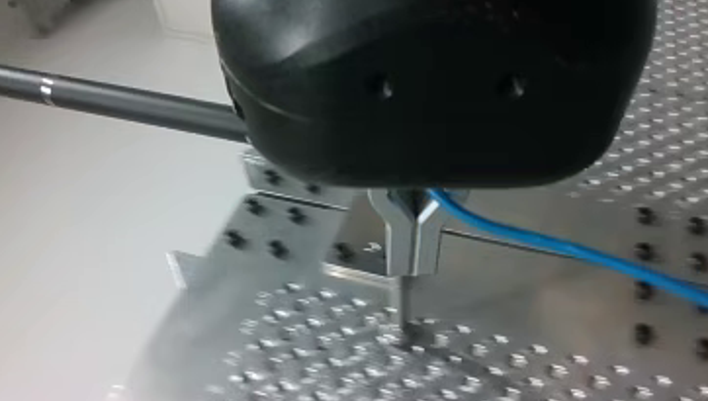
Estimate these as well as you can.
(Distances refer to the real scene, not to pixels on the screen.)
The vector from the spot at pixel 296,192 to the spot at pixel 284,249 has a length of 5 cm.
The depth of the spot at pixel 505,220 is 38 cm.
Along the camera's viewing axis, the spot at pixel 601,223 is 37 cm out.
The spot at pixel 284,249 is at a depth of 37 cm.
